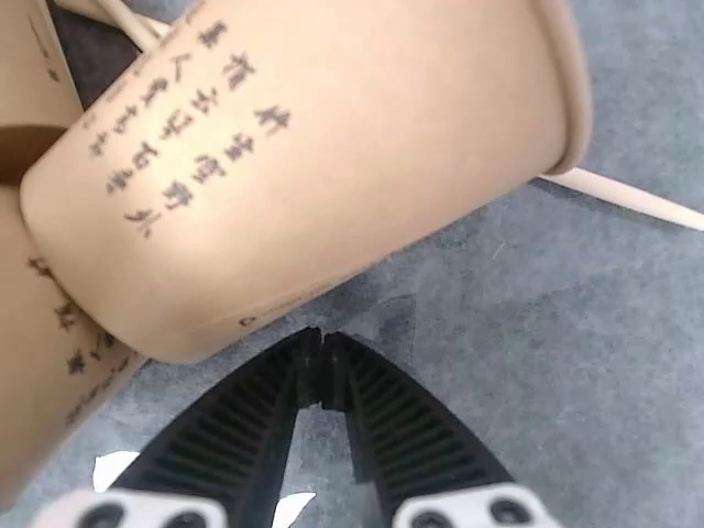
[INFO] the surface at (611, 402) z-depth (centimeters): 13
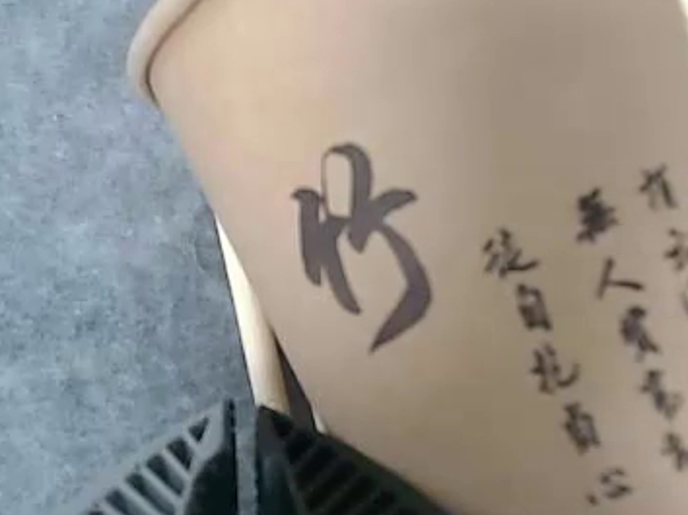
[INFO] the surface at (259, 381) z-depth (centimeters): 15
